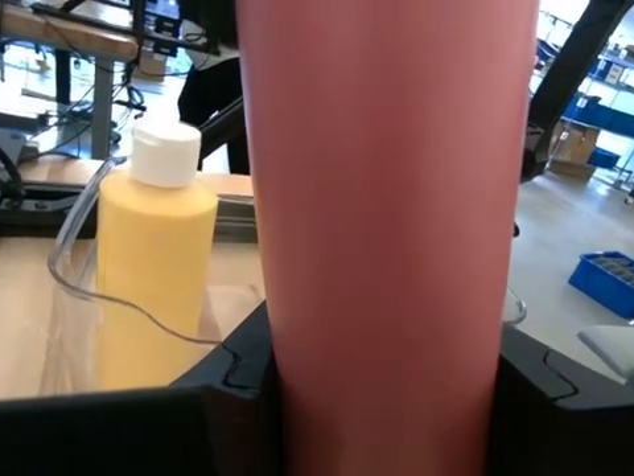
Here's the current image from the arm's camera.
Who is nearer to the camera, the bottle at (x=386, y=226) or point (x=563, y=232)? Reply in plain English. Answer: It looks like the bottle at (x=386, y=226) is nearer.
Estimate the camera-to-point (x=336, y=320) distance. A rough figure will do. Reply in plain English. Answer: 61 mm, roughly.
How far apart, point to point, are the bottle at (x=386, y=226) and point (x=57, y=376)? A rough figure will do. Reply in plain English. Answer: I'd say 274 mm.
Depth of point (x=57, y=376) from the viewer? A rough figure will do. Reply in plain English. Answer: Around 259 mm.
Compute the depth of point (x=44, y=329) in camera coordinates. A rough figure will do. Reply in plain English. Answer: I'd estimate 288 mm.
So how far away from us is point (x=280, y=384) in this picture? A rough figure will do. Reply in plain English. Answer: Around 62 mm.
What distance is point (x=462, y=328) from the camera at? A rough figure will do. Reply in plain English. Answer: I'd estimate 62 mm.
